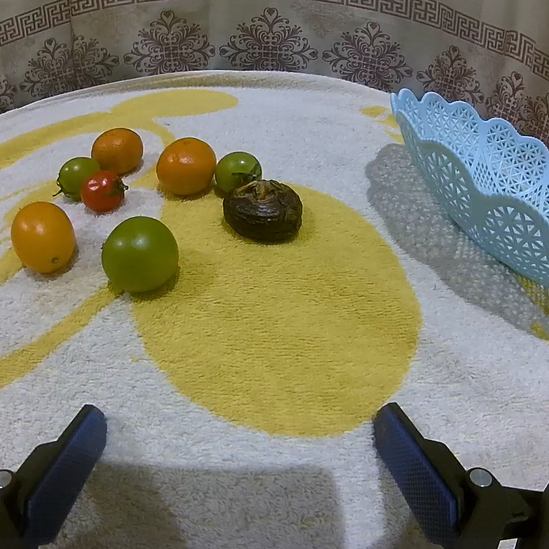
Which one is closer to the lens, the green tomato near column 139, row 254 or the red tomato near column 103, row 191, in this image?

The green tomato

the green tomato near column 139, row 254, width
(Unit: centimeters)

About 3 cm

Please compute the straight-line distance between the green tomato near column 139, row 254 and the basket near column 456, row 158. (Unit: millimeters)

About 141 mm

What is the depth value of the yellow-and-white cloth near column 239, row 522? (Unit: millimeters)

About 90 mm

